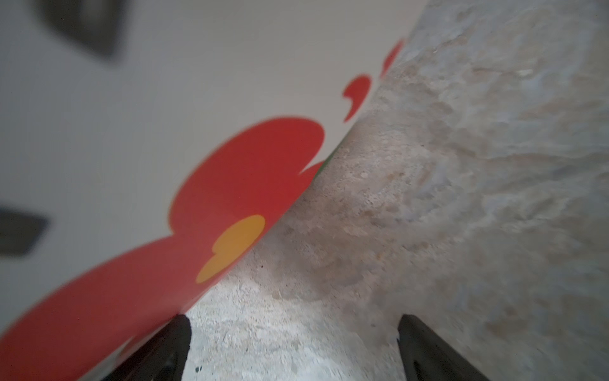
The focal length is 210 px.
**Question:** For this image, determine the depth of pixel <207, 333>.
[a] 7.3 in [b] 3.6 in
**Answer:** [a]

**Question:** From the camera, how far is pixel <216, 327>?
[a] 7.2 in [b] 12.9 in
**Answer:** [a]

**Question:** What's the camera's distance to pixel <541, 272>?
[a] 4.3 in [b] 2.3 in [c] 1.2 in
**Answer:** [a]

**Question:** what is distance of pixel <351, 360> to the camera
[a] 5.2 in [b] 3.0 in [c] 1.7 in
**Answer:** [a]

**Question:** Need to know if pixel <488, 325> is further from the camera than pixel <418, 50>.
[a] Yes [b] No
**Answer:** [b]

